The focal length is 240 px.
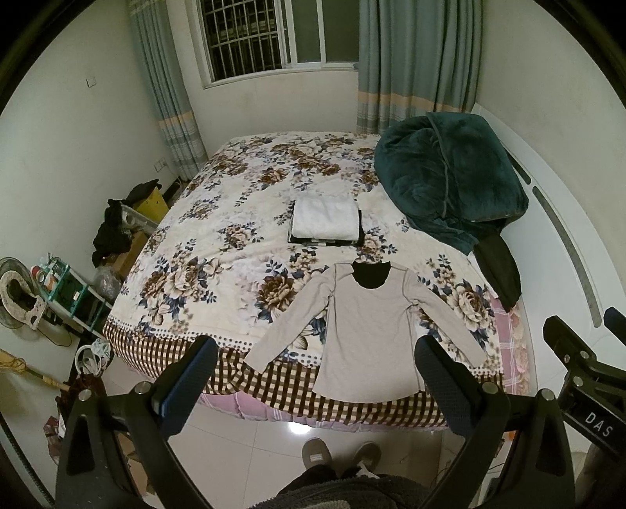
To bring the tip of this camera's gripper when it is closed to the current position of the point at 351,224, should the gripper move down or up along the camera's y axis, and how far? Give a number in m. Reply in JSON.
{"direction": "up", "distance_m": 0.178}

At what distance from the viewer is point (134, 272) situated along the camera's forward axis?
89.2 centimetres

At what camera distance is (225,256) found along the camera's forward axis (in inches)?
35.31

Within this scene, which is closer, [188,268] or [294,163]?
[188,268]

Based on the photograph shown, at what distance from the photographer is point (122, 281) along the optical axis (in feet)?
4.139

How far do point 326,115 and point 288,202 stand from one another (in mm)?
979

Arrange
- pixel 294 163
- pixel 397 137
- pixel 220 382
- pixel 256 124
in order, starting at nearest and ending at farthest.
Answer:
1. pixel 220 382
2. pixel 397 137
3. pixel 294 163
4. pixel 256 124

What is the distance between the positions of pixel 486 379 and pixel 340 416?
18.18 inches

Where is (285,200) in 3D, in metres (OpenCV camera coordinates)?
(-0.129, -0.293, 1.076)

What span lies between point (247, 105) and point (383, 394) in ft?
6.609

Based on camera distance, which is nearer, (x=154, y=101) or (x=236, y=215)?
(x=236, y=215)

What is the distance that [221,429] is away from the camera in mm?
861

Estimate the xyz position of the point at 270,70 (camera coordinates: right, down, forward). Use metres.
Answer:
(-0.331, -1.480, 1.371)

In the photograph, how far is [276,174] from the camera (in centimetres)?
122.1

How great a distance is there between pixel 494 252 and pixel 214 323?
3.565ft

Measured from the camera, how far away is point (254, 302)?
0.775 metres

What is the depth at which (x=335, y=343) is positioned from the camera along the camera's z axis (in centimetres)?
66.2

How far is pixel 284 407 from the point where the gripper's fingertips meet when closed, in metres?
0.567

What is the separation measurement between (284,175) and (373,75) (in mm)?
947

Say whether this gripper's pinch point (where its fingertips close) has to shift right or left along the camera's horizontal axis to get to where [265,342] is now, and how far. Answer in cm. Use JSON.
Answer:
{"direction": "left", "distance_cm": 14.5}

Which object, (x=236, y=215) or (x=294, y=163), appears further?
(x=294, y=163)

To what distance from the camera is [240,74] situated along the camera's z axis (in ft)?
4.726

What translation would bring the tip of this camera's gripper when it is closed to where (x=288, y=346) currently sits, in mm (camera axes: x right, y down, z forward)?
(-72, 207, 547)

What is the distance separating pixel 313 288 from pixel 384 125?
1.396m

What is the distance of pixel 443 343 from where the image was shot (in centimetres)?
62.8

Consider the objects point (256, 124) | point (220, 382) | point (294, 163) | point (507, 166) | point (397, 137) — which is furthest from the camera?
point (256, 124)

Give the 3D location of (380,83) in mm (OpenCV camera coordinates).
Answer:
(451, -1216, 1241)
